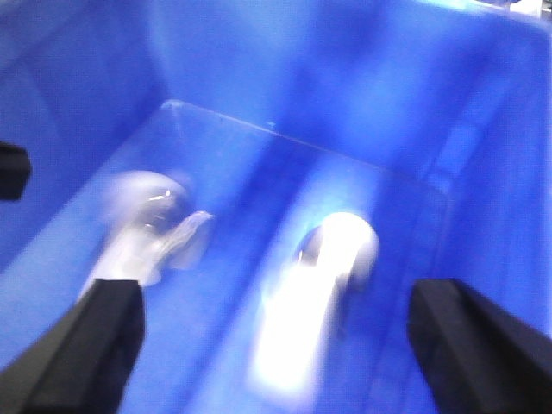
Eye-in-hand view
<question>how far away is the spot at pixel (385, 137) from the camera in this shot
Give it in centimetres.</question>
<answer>Roughly 37.6 cm</answer>
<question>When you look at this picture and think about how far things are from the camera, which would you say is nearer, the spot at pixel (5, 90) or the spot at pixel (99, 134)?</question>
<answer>The spot at pixel (5, 90)</answer>
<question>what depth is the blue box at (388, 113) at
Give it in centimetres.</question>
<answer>Roughly 35.8 cm</answer>
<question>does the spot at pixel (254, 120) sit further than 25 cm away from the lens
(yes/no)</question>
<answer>Yes</answer>
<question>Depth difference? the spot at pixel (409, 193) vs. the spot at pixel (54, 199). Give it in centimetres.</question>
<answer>Roughly 6.6 cm</answer>
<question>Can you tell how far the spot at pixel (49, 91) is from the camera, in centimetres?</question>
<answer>Roughly 32.5 cm</answer>
